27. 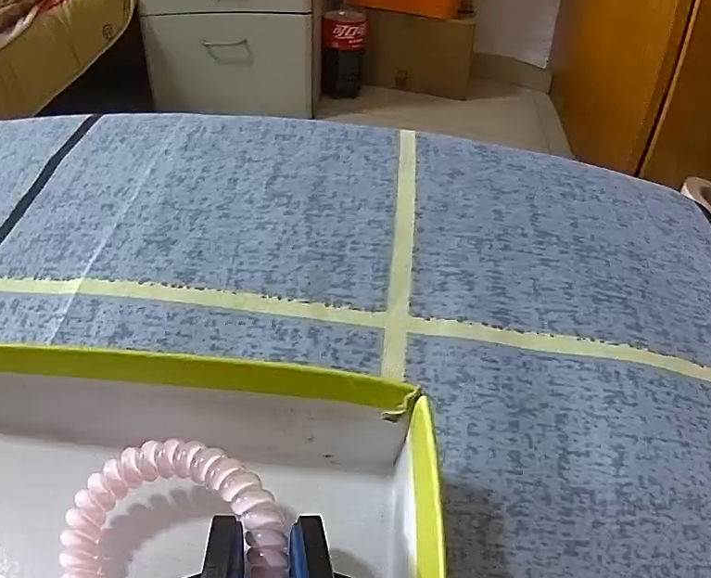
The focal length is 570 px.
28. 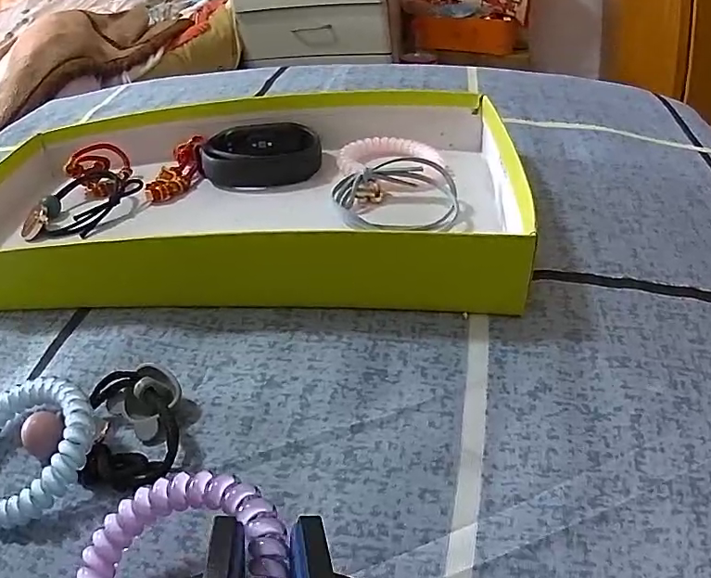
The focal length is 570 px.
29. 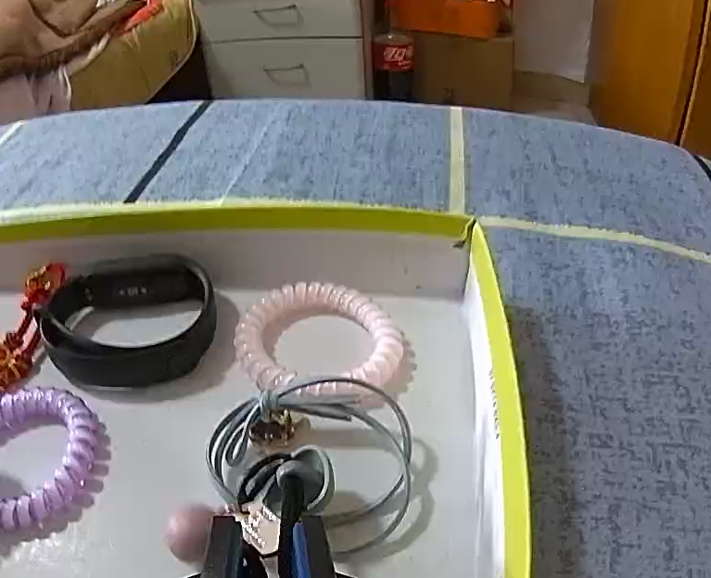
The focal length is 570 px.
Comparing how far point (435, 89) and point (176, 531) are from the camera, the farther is point (435, 89).
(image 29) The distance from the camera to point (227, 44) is 49.0 inches.
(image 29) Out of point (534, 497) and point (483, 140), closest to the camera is point (534, 497).
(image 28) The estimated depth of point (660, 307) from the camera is 7.8 inches.
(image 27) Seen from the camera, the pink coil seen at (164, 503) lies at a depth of 4.9 inches.
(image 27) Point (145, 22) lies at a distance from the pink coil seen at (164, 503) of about 49.5 inches.
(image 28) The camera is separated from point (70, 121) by 17.0 inches.
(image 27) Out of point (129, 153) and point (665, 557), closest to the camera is point (665, 557).
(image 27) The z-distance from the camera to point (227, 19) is 44.0 inches.
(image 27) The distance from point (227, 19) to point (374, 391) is 47.2 inches.
